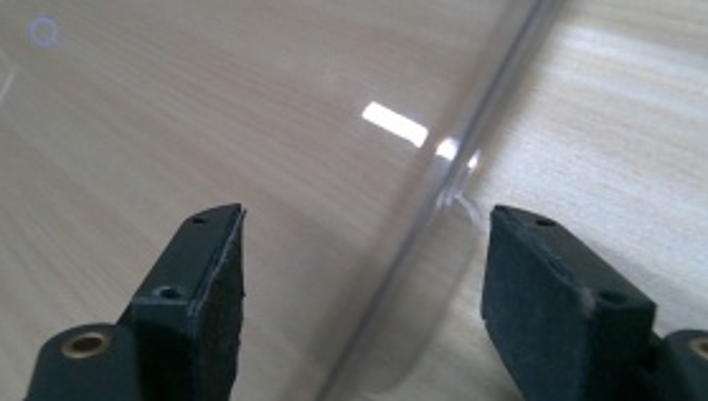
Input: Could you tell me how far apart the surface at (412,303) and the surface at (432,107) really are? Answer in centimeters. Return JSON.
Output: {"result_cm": 4.8}
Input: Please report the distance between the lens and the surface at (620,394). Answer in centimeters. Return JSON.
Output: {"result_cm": 6.8}
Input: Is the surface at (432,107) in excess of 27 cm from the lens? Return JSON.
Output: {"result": false}
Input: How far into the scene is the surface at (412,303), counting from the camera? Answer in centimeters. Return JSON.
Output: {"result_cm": 11.7}
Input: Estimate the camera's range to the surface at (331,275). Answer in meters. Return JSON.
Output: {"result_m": 0.125}
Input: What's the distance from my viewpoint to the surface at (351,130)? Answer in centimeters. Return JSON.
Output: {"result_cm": 14.0}
